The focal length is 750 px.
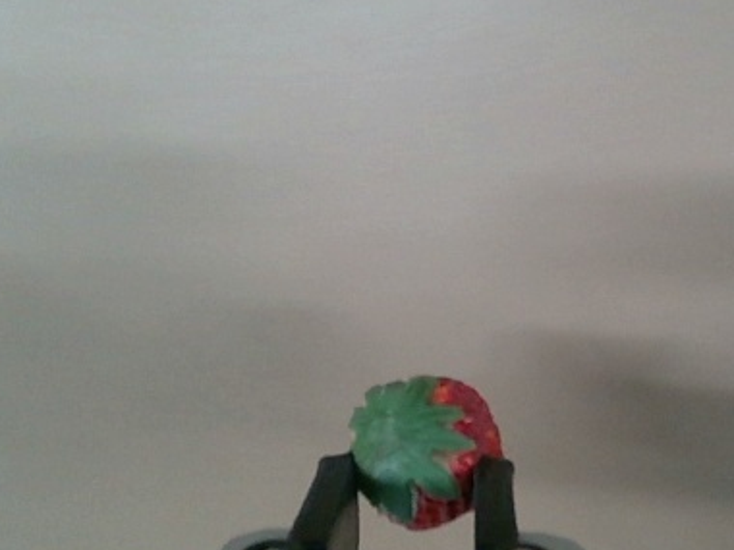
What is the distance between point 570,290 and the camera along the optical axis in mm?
246

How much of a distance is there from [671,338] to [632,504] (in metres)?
0.062

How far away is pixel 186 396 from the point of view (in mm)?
306

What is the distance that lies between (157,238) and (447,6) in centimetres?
13.9

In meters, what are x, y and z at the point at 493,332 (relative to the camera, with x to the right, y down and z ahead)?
(0.044, 0.020, 0.258)

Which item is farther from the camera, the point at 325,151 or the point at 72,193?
the point at 72,193

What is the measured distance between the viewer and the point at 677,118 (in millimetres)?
222

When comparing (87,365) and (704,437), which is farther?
(87,365)

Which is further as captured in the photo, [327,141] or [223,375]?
[223,375]

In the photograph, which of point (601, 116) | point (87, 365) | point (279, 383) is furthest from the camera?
point (87, 365)

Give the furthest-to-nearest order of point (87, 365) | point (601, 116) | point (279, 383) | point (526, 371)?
point (87, 365) → point (279, 383) → point (526, 371) → point (601, 116)

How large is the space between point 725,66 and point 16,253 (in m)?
0.274

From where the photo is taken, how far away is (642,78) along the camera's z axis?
223mm

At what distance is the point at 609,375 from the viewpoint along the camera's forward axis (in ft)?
0.816

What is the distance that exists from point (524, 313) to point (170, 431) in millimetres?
151

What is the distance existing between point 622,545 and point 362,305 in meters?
0.126

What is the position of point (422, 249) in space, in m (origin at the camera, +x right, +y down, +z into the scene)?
(0.020, -0.009, 0.260)

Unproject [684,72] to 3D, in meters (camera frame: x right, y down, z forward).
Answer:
(0.098, -0.063, 0.218)

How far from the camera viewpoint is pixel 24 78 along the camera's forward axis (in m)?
0.298

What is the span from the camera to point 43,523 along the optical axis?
344mm

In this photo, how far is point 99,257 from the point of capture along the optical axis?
305 millimetres

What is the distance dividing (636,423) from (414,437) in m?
0.124

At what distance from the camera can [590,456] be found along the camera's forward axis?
25.7 cm
